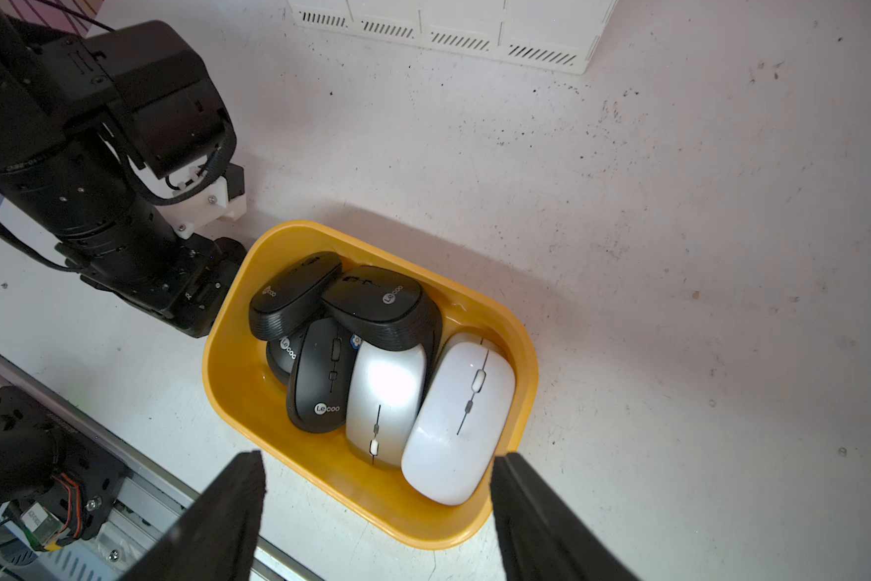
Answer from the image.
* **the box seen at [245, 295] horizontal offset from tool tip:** Left 12.8 cm
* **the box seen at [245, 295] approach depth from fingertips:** 19.7 cm
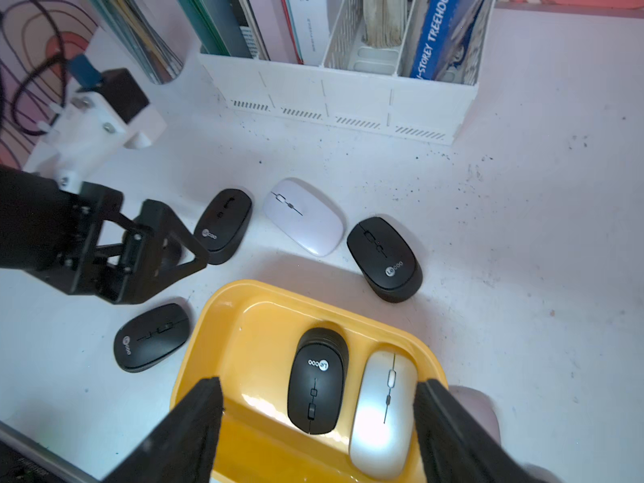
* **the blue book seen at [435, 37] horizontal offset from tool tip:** Right 11.0 cm
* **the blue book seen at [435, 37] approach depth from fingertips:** 26.8 cm
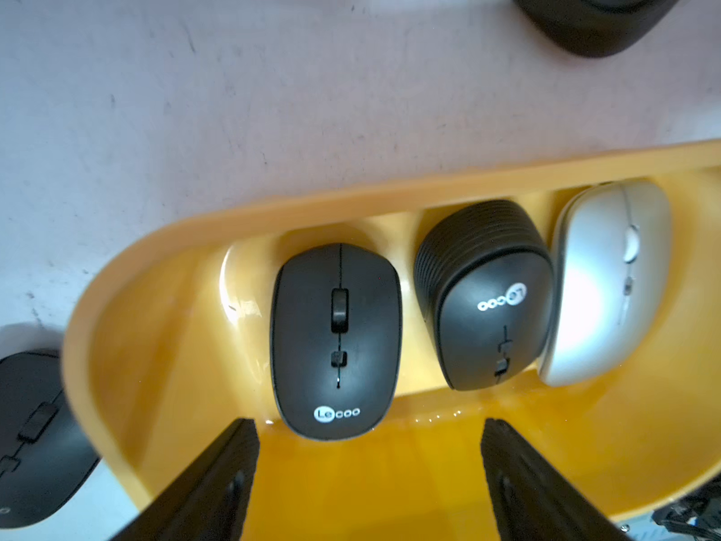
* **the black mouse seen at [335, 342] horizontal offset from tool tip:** Left 1.3 cm
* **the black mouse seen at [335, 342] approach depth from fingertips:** 3.7 cm
